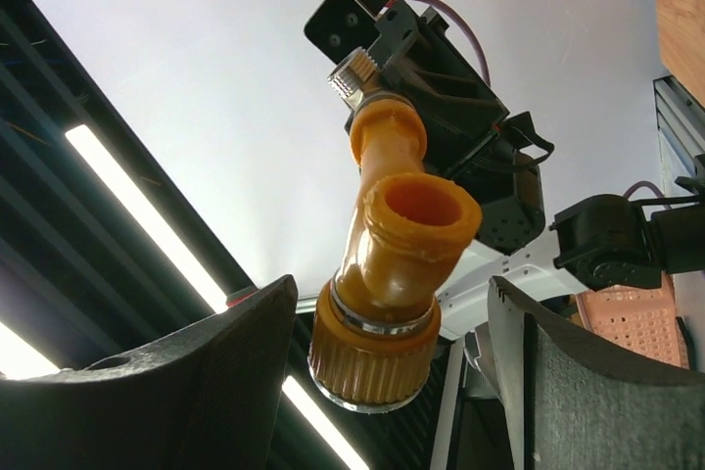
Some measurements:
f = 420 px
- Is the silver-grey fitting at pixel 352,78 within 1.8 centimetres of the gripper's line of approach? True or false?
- false
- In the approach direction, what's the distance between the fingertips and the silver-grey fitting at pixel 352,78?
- around 7.9 centimetres
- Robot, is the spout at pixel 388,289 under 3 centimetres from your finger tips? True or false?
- false
